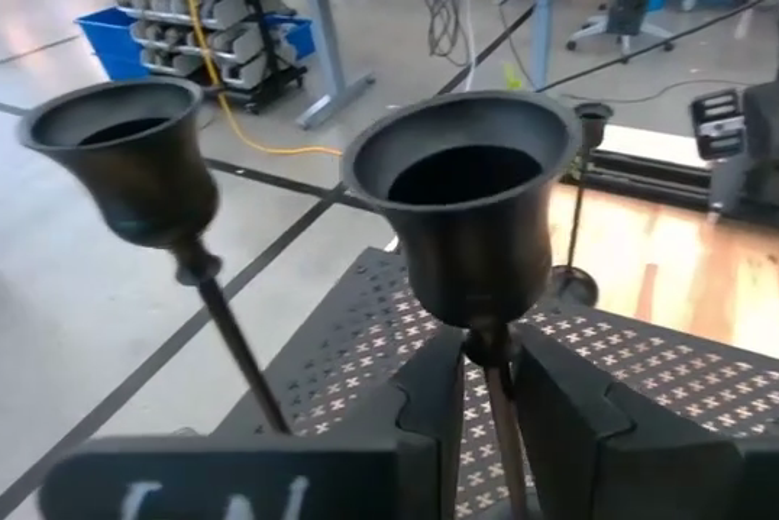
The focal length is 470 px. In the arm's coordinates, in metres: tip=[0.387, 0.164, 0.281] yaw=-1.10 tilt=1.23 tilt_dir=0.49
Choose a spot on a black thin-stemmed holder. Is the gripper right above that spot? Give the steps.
Black thin-stemmed holder: pixel (113, 129)
Spot straight below the gripper: below the image
Offset right in the image ≈ -0.076 m
Offset up in the image ≈ 0.020 m
Image right, in the arm's axes = (cos(yaw), sin(yaw)) = (cos(-1.10), sin(-1.10)) = (0.454, -0.891)
Image up, in the arm's axes = (-sin(yaw), cos(yaw)) = (0.891, 0.454)
Move = offset right × image right + offset up × image up = -0.076 × (0.454, -0.891) + 0.020 × (0.891, 0.454) = (-0.017, 0.077) m
Target = tip + move = (0.387, 0.164) + (-0.017, 0.077) = (0.370, 0.241) m
Length of the move = √((-0.017)² + 0.077²) = 0.079 m
Lined up (within 0.02 m)? 0.079 ≥ 0.02, so no
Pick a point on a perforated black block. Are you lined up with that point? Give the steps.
Perforated black block: pixel (750, 396)
Spot straight below the gripper: below the image
Offset right in the image ≈ 0.149 m
Offset up in the image ≈ 0.081 m
Image right, in the arm's axes = (cos(yaw), sin(yaw)) = (cos(-1.10), sin(-1.10)) = (0.454, -0.891)
Image up, in the arm's axes = (-sin(yaw), cos(yaw)) = (0.891, 0.454)
Move = offset right × image right + offset up × image up = 0.149 × (0.454, -0.891) + 0.081 × (0.891, 0.454) = (0.140, -0.096) m
Target = tip + move = (0.387, 0.164) + (0.140, -0.096) = (0.527, 0.068) m
Length of the move = √(0.140² + (-0.096)²) = 0.170 m
Lined up (within 0.02 m)? 0.170 ≥ 0.02, so no
